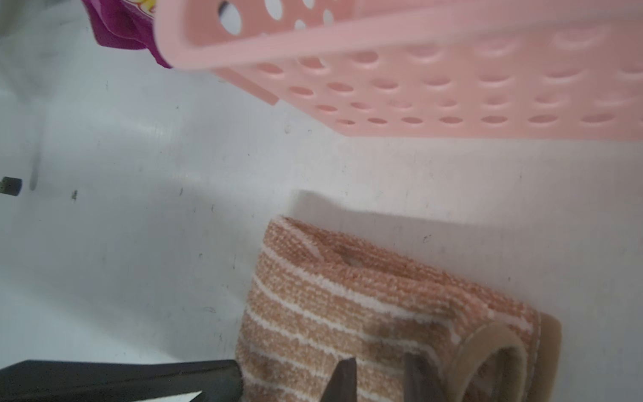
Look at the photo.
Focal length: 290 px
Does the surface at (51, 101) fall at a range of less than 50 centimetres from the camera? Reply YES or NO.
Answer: YES.
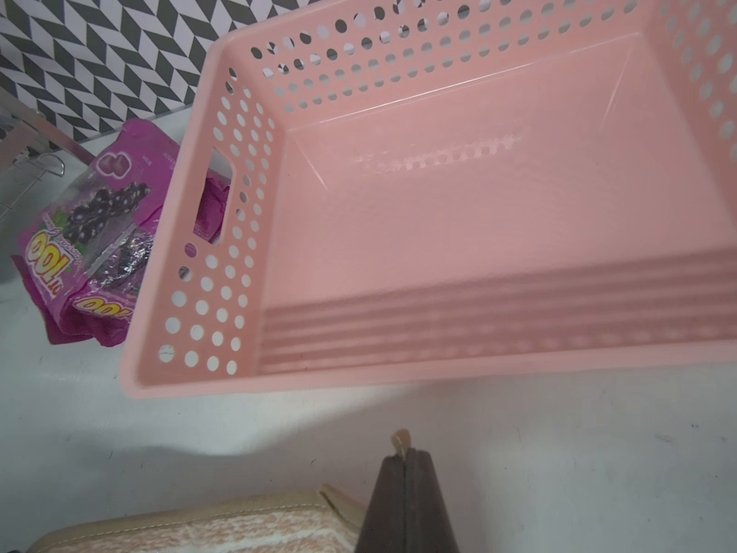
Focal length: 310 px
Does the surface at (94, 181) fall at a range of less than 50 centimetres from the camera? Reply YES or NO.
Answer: YES.
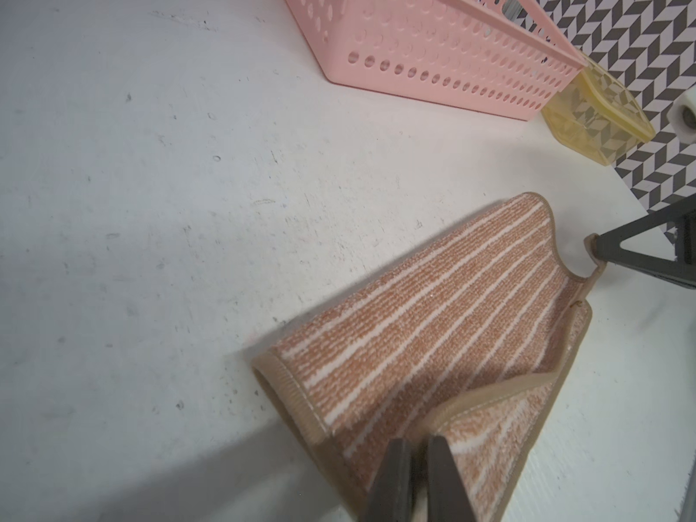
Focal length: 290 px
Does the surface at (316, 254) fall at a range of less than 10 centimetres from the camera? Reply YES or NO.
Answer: NO.
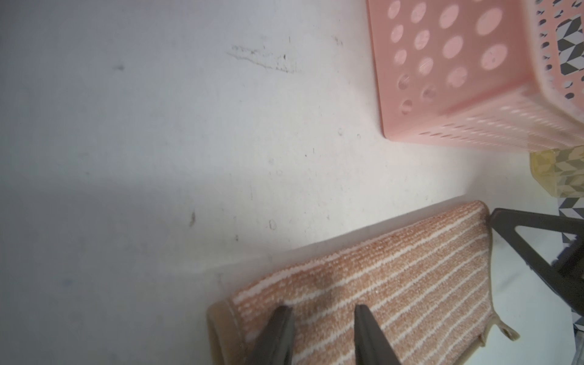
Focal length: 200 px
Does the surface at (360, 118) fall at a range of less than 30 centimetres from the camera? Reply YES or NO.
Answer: YES.
